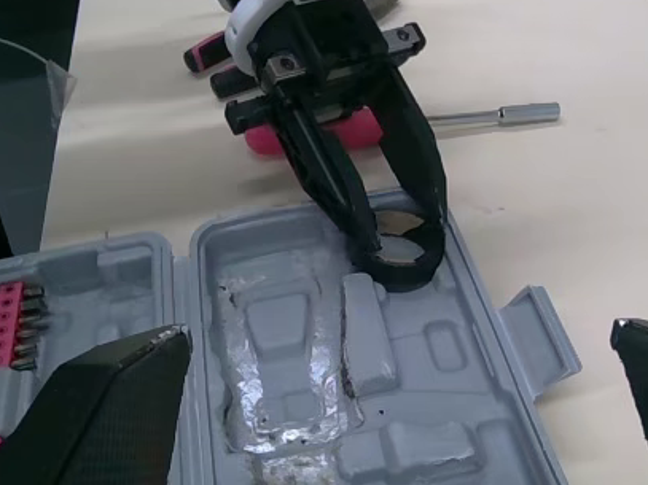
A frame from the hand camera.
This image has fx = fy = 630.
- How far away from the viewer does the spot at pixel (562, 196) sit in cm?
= 32.4
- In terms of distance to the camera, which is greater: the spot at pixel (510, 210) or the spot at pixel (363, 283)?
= spot at pixel (510, 210)
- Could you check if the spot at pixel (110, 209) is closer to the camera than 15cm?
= no
